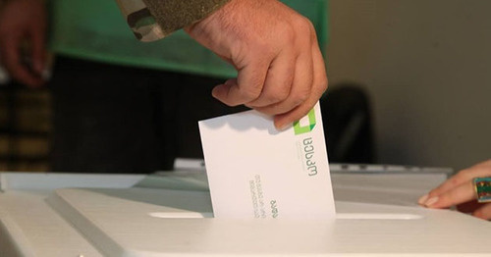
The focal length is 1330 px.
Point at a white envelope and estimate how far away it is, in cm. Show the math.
Pixel: (267, 168)
Edges: (203, 147), (331, 187)
Apparent size = sqrt((331 - 203)^2 + (187 - 147)^2) = 134 px
Physical size ≈ 11.8 cm
Depth = focal length * physical size / apparent size = 1330 * 11.8 / 134 = 117.1 cm
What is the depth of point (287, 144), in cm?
117.6
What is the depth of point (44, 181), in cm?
143.6
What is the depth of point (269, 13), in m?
1.112
